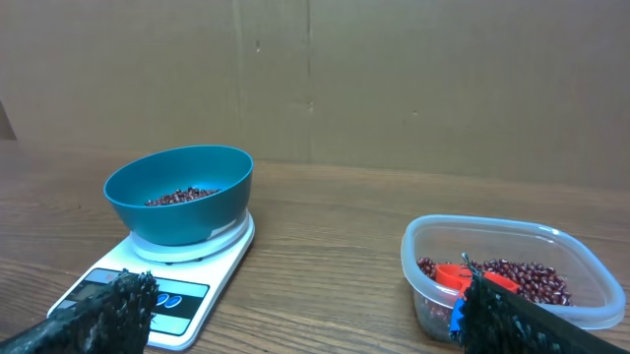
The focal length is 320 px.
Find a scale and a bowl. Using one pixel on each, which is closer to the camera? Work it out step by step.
Scale: pixel (191, 268), depth ≈ 34.1 cm
Bowl: pixel (204, 166), depth ≈ 45.6 cm
Depths: 34.1 < 45.6
Answer: scale
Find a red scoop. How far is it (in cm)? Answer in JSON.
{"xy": [454, 275], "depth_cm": 27.7}
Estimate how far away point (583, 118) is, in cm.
50.2
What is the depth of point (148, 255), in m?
0.346
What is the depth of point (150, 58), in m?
0.650
